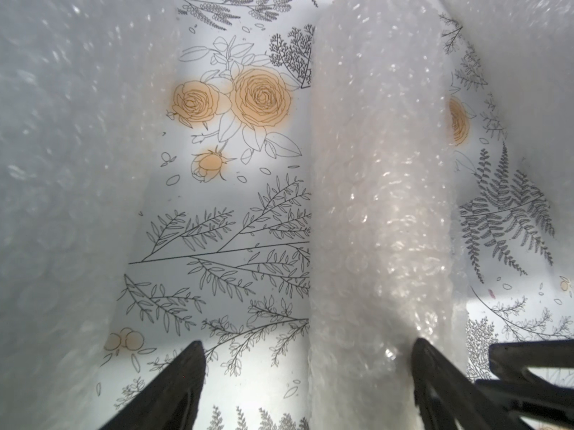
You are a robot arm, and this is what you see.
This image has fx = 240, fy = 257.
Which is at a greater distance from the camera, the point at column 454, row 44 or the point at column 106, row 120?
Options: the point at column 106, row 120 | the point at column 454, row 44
the point at column 454, row 44
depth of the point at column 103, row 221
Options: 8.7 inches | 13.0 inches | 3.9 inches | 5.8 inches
3.9 inches
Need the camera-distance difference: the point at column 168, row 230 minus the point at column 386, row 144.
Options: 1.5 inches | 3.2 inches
1.5 inches
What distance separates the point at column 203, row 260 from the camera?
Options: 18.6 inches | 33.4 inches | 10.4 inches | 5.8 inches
5.8 inches
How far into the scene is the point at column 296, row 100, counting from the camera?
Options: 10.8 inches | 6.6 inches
6.6 inches
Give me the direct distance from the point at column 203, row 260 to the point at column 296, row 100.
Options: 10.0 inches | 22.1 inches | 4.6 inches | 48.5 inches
4.6 inches
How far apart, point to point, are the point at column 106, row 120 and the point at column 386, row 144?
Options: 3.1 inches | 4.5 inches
4.5 inches
